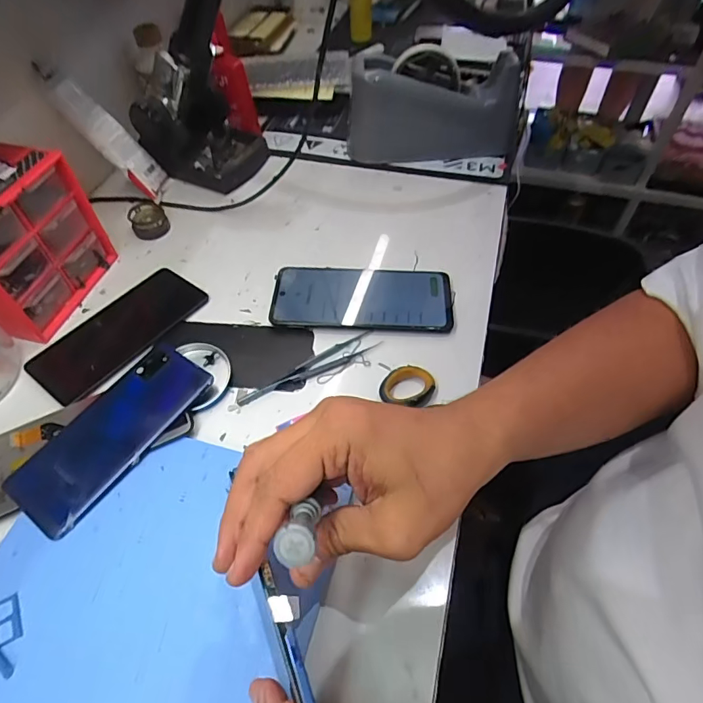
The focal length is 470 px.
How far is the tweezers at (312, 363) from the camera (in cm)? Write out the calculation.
Edge pixels: (237, 404), (371, 330)
Physical span across the line of sight ≈ 13.4 cm
Span in pixels = √((371 - 237)² + (404 - 330)²) = 153 px
Distance = focal length · physical span / span in pixels = 470 · 13.4 / 153 = 41.2 cm
